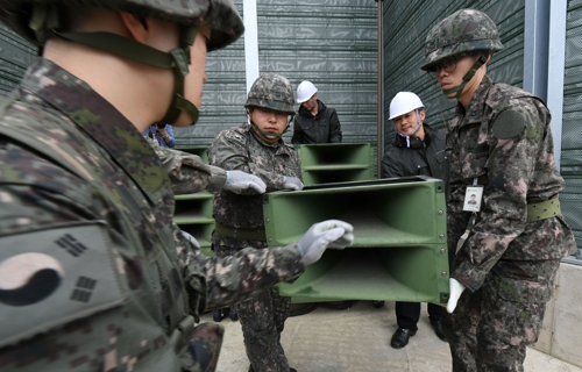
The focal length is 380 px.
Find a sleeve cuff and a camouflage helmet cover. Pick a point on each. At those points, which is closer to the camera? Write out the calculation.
Sleeve cuff: at (469, 276), depth ≈ 127.5 cm
Camouflage helmet cover: at (461, 36), depth ≈ 141.8 cm
Compare the depths: 127.5 < 141.8
Closer to the camera: sleeve cuff
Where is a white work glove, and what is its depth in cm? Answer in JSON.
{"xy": [325, 240], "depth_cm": 106.3}
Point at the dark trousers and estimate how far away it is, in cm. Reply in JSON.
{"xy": [413, 314], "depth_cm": 222.9}
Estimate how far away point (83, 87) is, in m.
0.725
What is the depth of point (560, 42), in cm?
194.4
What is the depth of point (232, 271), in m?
1.004
